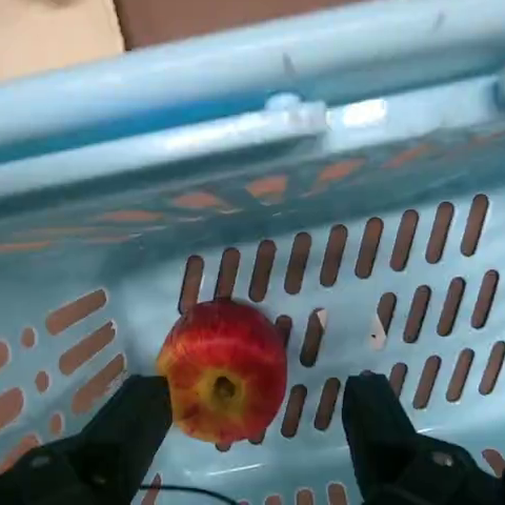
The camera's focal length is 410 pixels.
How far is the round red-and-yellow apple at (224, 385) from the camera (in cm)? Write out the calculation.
Real size ≈ 7.2 cm
Endpoints: (213, 300), (232, 442)
Size in pixels = √((232 - 213)² + (442 - 300)²) = 143 px
Depth = focal length × real size / size in pixels = 410 × 7.2 / 143 = 20.6 cm
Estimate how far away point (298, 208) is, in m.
0.239
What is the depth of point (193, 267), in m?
0.244
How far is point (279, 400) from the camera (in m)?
0.200
